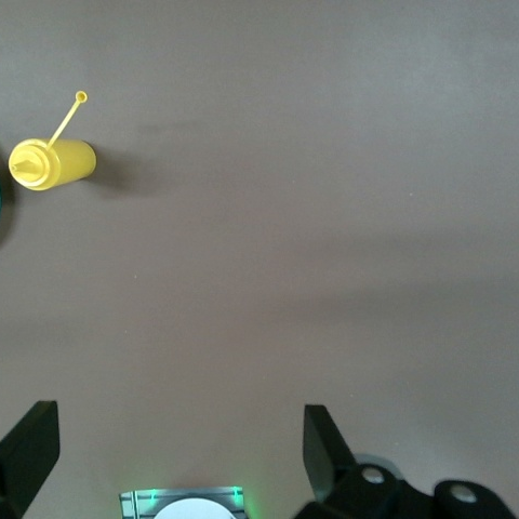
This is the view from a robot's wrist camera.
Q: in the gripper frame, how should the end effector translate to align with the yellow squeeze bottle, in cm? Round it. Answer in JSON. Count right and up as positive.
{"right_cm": -14, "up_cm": 12}
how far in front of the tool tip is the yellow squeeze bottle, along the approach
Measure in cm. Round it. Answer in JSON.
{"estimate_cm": 24}
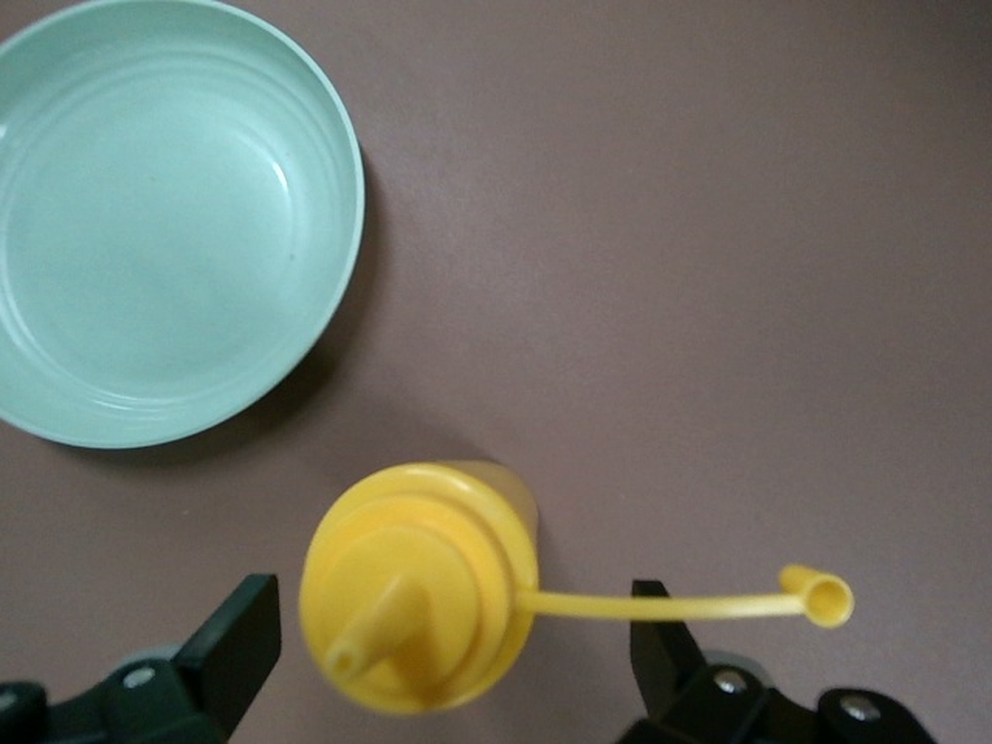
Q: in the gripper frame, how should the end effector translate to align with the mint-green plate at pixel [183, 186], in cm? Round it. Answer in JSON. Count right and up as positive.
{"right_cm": -13, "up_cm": 13}
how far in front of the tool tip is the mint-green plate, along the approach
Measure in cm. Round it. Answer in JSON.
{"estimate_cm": 13}
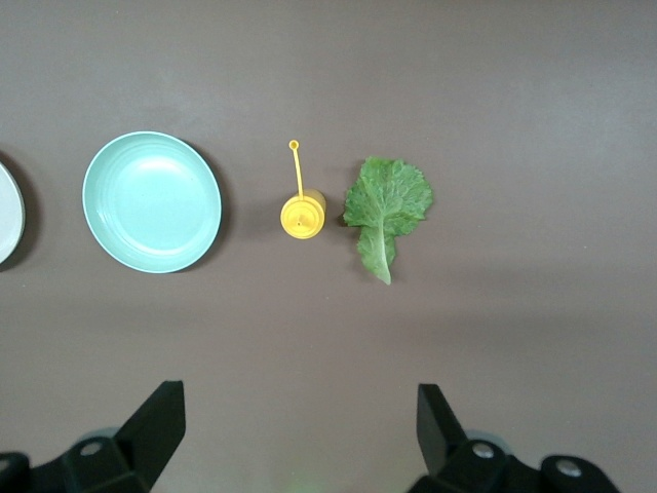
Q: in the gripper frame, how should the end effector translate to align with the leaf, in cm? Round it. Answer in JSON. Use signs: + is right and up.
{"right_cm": 10, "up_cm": 9}
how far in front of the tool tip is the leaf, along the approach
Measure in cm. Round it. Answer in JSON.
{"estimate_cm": 40}
